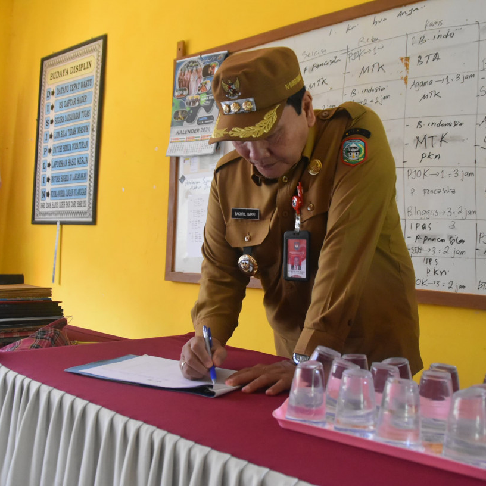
> Depth reading at the drinking glass seen at (470, 428)?
0.77 metres
> Length of the straight line joining the document on table seen at (154, 374) and the drinking glass seen at (470, 428)?
0.60 metres
> Would you say the id card on lanyard seen at (296, 245) lies more than 1 metre from where the camera is? Yes or no?
yes
